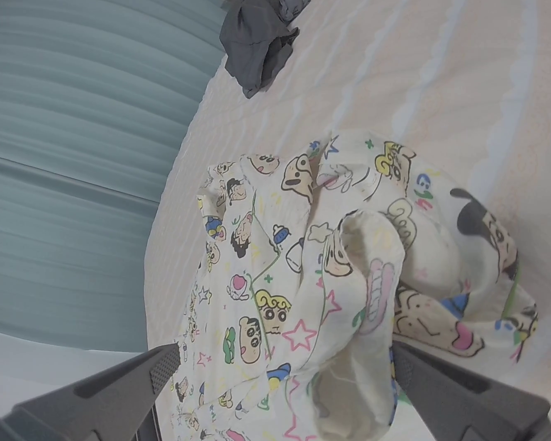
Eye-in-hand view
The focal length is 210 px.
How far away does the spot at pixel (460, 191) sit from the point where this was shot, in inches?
Roughly 3.2 inches

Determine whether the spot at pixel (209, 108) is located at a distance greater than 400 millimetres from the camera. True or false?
True

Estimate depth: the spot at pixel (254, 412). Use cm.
Roughly 15.4 centimetres

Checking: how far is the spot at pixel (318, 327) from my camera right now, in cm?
Roughly 13.6 centimetres

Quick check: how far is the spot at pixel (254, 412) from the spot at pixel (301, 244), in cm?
Roughly 16.6 centimetres

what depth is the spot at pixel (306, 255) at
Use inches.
Roughly 7.3 inches

